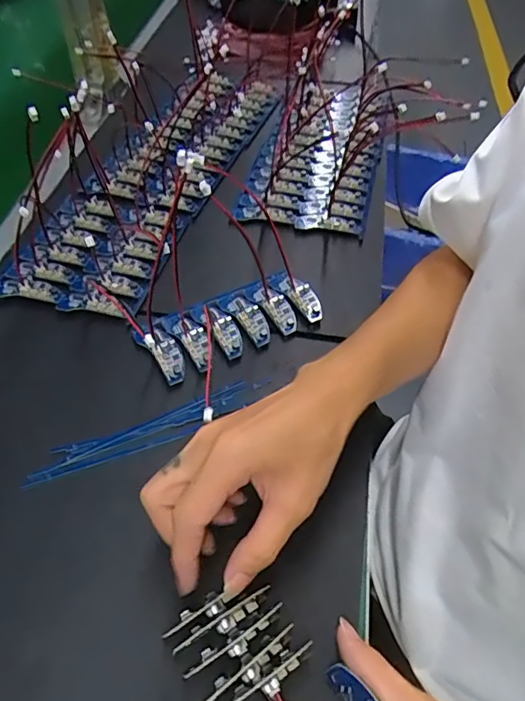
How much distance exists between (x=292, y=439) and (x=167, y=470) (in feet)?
0.236

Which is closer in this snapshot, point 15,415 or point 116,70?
point 15,415

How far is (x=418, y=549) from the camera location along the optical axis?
16.44 inches

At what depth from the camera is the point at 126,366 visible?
1.389 ft

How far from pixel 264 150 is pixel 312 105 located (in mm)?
76

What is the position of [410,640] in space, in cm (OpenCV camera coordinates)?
(12.3, 24.1, 41.8)

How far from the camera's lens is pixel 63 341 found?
0.439m

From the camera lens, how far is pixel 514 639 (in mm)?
361

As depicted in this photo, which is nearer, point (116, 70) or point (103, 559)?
point (103, 559)

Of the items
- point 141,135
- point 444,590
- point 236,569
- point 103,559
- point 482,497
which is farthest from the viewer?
point 141,135

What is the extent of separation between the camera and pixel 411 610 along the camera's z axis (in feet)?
1.380

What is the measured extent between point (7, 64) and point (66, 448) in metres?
0.905

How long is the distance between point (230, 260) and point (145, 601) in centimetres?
38.3

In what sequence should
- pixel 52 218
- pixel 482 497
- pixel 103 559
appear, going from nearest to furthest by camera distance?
pixel 103 559, pixel 482 497, pixel 52 218

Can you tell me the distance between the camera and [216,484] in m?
0.264

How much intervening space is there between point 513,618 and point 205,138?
1.876 ft

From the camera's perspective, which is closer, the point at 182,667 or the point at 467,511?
the point at 182,667

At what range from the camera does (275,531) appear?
276 millimetres

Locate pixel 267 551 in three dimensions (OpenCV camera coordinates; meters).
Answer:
(0.003, 0.109, 0.274)

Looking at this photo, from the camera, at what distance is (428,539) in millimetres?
412

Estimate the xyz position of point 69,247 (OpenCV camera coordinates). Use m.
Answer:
(-0.186, -0.099, 0.500)

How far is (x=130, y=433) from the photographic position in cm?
37.7

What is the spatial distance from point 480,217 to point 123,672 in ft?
1.195
